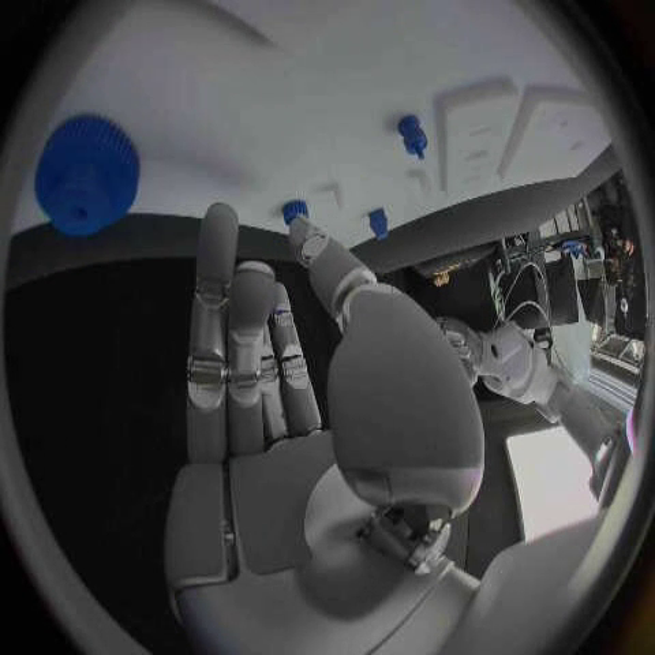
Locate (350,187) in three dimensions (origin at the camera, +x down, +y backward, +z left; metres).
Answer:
(-0.089, -0.130, -0.021)

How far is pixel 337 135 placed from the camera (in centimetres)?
8.0

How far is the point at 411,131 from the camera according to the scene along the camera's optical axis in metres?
0.072

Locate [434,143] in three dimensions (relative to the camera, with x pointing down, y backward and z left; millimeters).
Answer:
(-98, -87, -75)

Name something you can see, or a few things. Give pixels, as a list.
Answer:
- blue gear (86, 172)

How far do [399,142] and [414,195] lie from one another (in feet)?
0.267

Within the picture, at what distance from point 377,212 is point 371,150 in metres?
0.086

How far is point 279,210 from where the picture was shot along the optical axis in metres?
0.136

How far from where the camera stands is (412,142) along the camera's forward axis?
75mm

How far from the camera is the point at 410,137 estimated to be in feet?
0.243

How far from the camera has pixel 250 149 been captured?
7.3 cm

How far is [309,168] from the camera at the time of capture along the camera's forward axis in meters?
0.101

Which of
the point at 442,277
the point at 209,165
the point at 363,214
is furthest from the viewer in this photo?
the point at 442,277

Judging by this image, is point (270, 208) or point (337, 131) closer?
point (337, 131)

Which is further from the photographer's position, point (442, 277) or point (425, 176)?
point (442, 277)

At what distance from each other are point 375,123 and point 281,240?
0.153 m

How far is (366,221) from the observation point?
0.655 ft

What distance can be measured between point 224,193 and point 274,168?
0.035 meters
